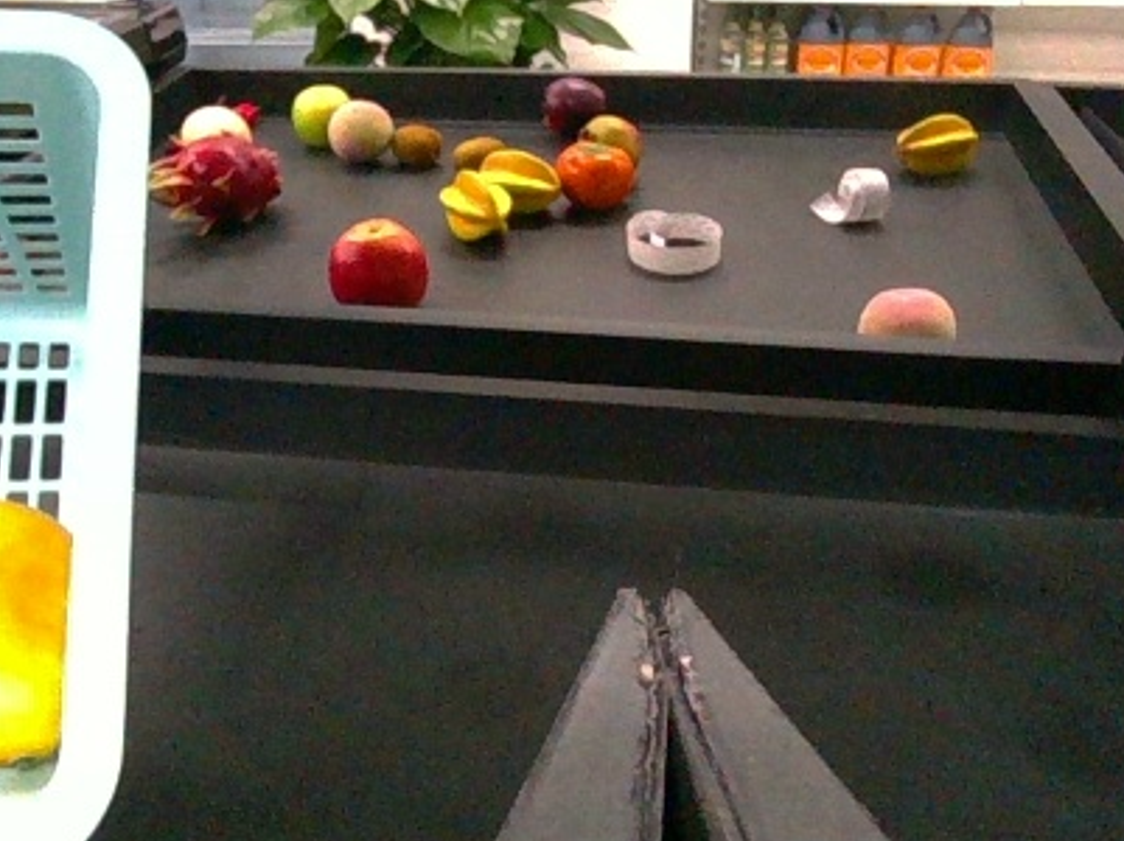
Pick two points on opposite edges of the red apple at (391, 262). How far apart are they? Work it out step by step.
Real size ≈ 9.2 cm
Edge pixels: (329, 262), (427, 262)
Size in pixels = 427 - 329 = 98 px
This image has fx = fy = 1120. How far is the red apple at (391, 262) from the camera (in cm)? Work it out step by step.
Distance = focal length × real size / size in pixels = 1120 × 9.2 / 98 = 105.1 cm
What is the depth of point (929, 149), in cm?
132.2
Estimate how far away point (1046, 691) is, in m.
0.653
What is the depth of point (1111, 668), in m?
0.666
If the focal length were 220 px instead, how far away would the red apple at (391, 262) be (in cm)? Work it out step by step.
Distance = focal length × real size / size in pixels = 220 × 9.2 / 98 = 20.7 cm
